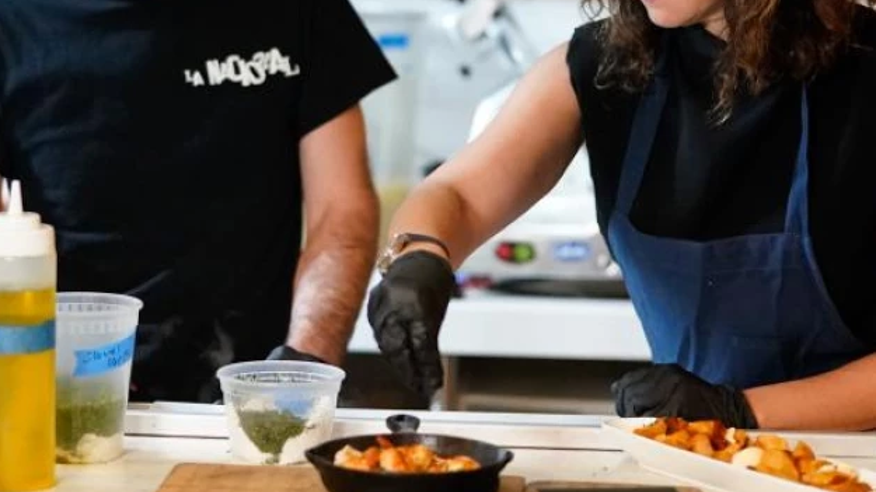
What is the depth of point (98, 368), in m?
1.89
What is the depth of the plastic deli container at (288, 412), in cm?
190.1
